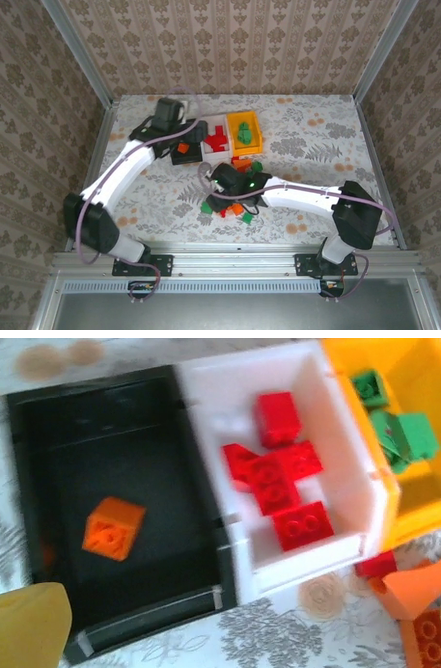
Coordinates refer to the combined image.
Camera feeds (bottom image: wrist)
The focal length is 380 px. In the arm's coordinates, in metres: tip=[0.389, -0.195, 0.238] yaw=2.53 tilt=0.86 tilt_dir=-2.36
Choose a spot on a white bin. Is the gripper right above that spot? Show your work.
White bin: at (326, 555)
Spot straight below the gripper: (201, 607)
Gap right in the image ≈ 0.094 m
Gap up in the image ≈ 0.037 m
Image right, in the arm's axes = (cos(yaw), sin(yaw)) = (cos(2.53), sin(2.53)) = (-0.819, 0.574)
Image up, in the arm's axes = (-sin(yaw), cos(yaw)) = (-0.574, -0.819)
Move = gap right × image right + gap up × image up = 0.094 × (-0.819, 0.574) + 0.037 × (-0.574, -0.819) = (-0.098, 0.024) m
Goal = tip + move = (0.389, -0.195) + (-0.098, 0.024) = (0.291, -0.171) m
Distance to move = √((-0.098)² + 0.024²) = 0.101 m
Lined up (within 0.02 m)? 0.101 ≥ 0.02, so no
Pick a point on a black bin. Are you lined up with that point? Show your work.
Black bin: at (23, 481)
Spot straight below the gripper: (201, 607)
Gap right in the image ≈ -0.115 m
Gap up in the image ≈ 0.074 m
Image right, in the arm's axes = (cos(yaw), sin(yaw)) = (cos(2.53), sin(2.53)) = (-0.819, 0.574)
Image up, in the arm's axes = (-sin(yaw), cos(yaw)) = (-0.574, -0.819)
Move = gap right × image right + gap up × image up = -0.115 × (-0.819, 0.574) + 0.074 × (-0.574, -0.819) = (0.052, -0.127) m
Goal = tip + move = (0.389, -0.195) + (0.052, -0.127) = (0.441, -0.322) m
Distance to move = √(0.052² + (-0.127)²) = 0.137 m
Lined up (within 0.02 m)? 0.137 ≥ 0.02, so no
